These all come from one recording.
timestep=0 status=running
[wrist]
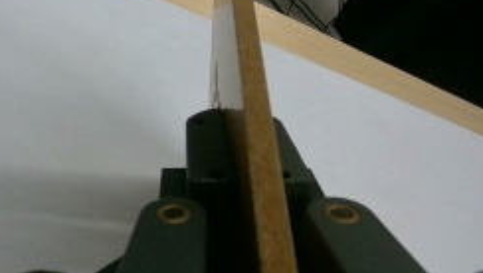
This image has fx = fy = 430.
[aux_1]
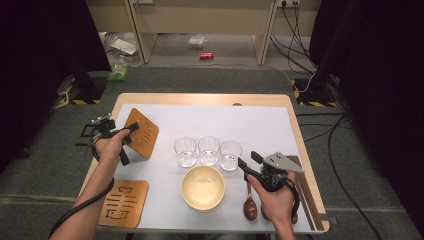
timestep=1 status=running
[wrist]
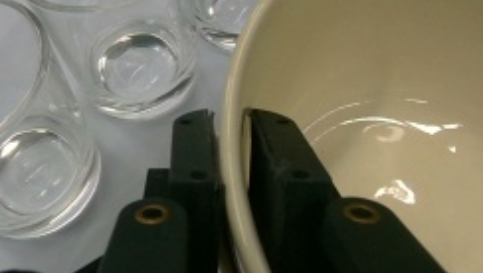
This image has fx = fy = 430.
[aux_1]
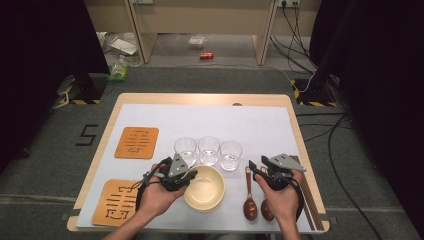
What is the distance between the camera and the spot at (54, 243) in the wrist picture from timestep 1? 7.5 in.
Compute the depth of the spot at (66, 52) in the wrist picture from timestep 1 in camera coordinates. 6.7 in.
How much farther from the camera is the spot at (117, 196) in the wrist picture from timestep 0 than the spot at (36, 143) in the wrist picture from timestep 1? 1.6 in.
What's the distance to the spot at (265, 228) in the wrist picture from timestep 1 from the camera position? 3.3 in.
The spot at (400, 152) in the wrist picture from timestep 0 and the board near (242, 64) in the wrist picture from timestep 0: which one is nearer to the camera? The board near (242, 64) in the wrist picture from timestep 0.
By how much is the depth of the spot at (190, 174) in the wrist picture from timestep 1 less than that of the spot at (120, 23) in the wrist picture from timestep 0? 6.5 in.
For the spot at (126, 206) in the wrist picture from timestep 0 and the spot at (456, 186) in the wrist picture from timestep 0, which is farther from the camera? The spot at (456, 186) in the wrist picture from timestep 0.
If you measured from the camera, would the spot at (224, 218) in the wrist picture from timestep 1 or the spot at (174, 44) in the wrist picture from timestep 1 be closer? The spot at (224, 218) in the wrist picture from timestep 1.
